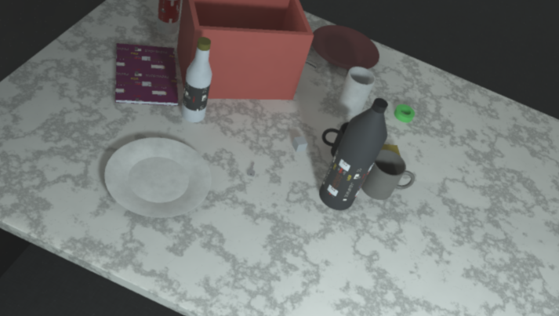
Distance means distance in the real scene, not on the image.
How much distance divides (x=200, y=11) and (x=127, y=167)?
494 mm

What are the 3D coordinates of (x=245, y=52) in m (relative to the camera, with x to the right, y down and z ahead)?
(-0.086, -0.263, 1.417)

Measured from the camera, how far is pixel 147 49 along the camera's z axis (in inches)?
61.73

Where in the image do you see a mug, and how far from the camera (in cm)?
(384,182), 135.1 cm

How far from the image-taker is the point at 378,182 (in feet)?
4.46

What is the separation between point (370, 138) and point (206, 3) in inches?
24.59

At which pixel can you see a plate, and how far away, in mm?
[345, 47], 1808 mm

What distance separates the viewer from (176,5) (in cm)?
158.8

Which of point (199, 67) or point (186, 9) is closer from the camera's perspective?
point (199, 67)

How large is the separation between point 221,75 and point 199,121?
0.429ft

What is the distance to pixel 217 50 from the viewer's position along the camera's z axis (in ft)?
4.57

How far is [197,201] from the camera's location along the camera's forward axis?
4.107 ft

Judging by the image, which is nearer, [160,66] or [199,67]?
[199,67]

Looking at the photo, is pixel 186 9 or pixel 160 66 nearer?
pixel 186 9

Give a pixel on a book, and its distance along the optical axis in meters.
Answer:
(146, 75), 1.497 meters

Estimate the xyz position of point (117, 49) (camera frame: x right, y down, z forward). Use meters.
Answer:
(-0.438, -0.295, 1.542)

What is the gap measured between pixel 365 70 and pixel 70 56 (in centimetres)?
79.2

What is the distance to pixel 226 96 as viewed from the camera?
1517mm

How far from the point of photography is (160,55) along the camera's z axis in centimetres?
156.5

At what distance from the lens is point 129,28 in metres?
1.63
